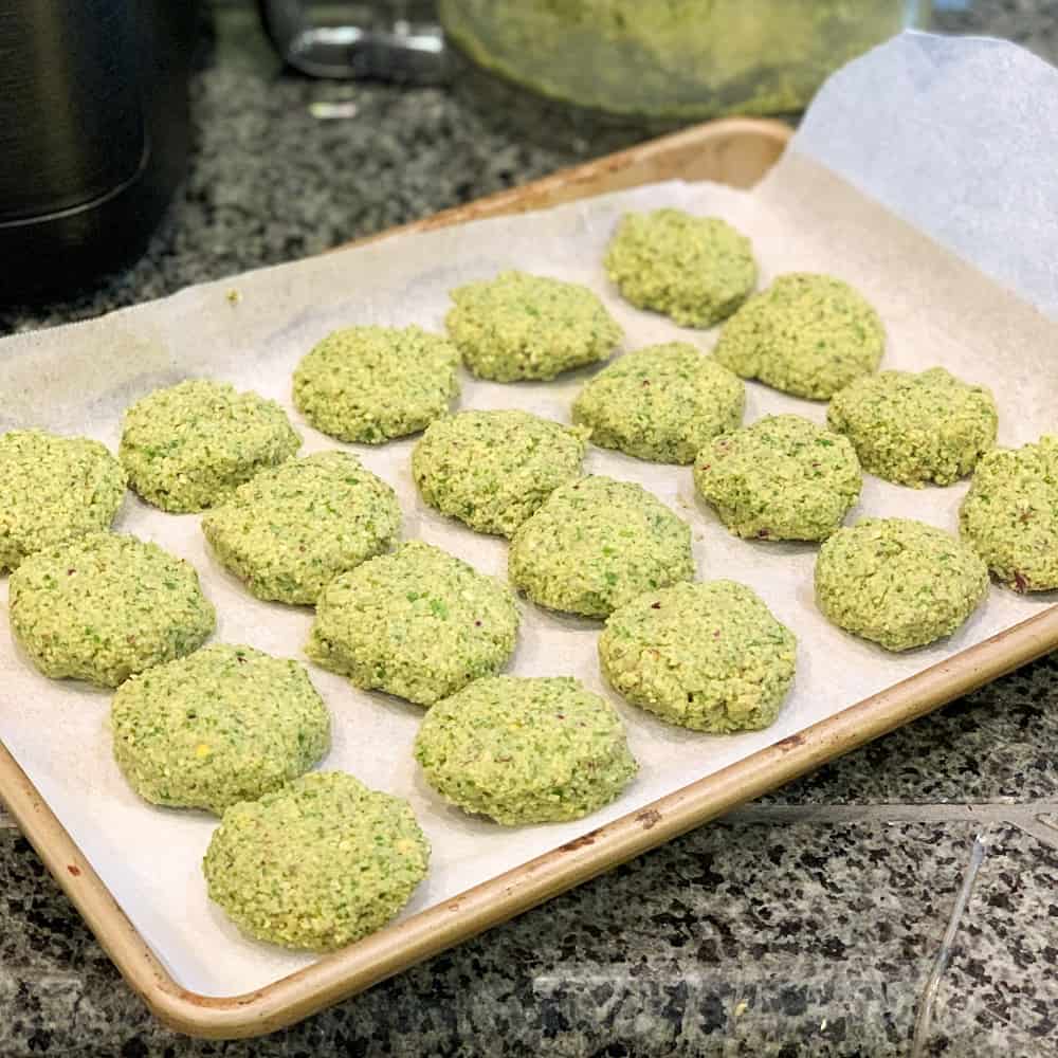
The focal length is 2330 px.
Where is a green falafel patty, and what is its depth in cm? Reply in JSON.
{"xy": [316, 862], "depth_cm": 57.9}
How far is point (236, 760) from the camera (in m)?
0.606
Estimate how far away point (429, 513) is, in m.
0.721
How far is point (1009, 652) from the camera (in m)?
0.649
